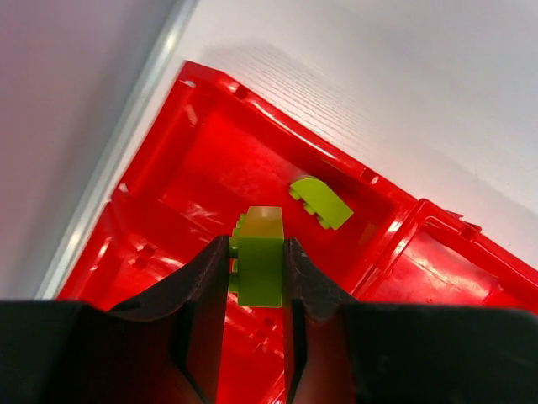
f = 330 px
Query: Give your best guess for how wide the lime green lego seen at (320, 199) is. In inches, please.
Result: The real-world width of the lime green lego seen at (320, 199) is close to 0.9 in.
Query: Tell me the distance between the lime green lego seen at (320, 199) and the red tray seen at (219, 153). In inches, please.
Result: The 3D distance between the lime green lego seen at (320, 199) and the red tray seen at (219, 153) comes to 3.6 in.
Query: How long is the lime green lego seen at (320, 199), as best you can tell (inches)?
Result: The real-world length of the lime green lego seen at (320, 199) comes to approximately 1.7 in.
